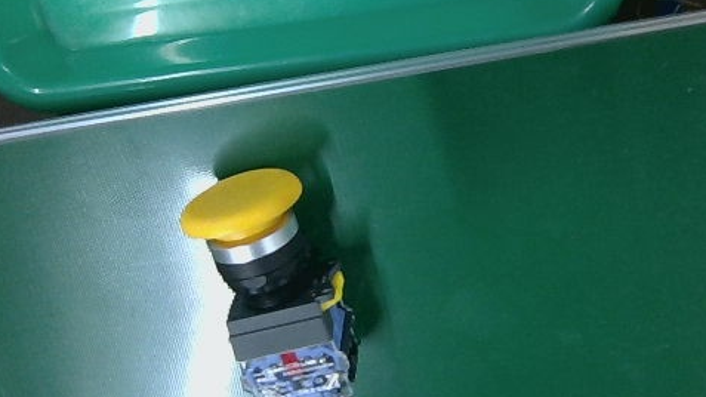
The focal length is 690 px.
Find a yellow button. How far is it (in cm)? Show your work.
Pixel: (243, 206)
Endpoints: (186, 233), (299, 183)
Apparent size = sqrt((299 - 186)**2 + (233 - 183)**2) = 124 px
Real size ~ 3.7 cm
Distance = focal length * real size / apparent size = 690 * 3.7 / 124 = 20.6 cm
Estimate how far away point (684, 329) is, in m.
0.241
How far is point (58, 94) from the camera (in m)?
0.267
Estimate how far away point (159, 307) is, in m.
0.248
